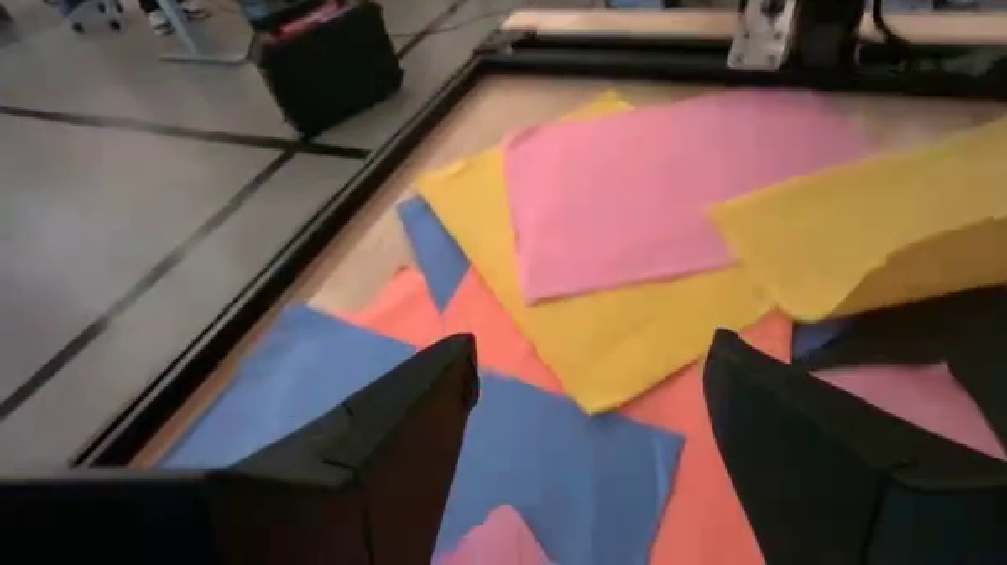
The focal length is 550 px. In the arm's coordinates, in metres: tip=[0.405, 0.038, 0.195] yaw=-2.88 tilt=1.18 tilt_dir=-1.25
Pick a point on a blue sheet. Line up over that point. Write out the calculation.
Blue sheet: pixel (554, 465)
Going straight down, the gripper lands: below the image
Gap right in the image ≈ -0.036 m
Gap up in the image ≈ 0.083 m
Image right, in the arm's axes = (cos(yaw), sin(yaw)) = (cos(-2.88), sin(-2.88)) = (-0.966, -0.259)
Image up, in the arm's axes = (-sin(yaw), cos(yaw)) = (0.259, -0.966)
Move = gap right × image right + gap up × image up = -0.036 × (-0.966, -0.259) + 0.083 × (0.259, -0.966) = (0.056, -0.071) m
Goal = tip + move = (0.405, 0.038) + (0.056, -0.071) = (0.461, -0.033) m
Length of the move = √(0.056² + (-0.071)²) = 0.090 m
Lined up already (within 0.02 m)? 0.090 ≥ 0.02, so no
